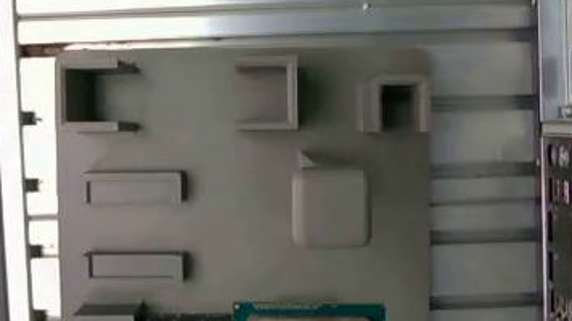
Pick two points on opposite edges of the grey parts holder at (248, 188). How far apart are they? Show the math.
True size ≈ 21.8 cm
Edge pixels: (58, 225), (429, 220)
Size in the image = √((429 − 58)² + (225 − 220)²) = 371 px
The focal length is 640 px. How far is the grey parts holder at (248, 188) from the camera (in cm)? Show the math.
Depth = focal length × true size ÷ size in the image = 640 × 21.8 ÷ 371 = 37.6 cm
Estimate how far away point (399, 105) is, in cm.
35.8
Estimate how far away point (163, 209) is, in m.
0.371
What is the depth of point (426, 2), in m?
0.372
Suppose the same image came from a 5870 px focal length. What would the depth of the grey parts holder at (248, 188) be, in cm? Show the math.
Depth = focal length × true size ÷ size in the image = 5870 × 21.8 ÷ 371 = 344.9 cm
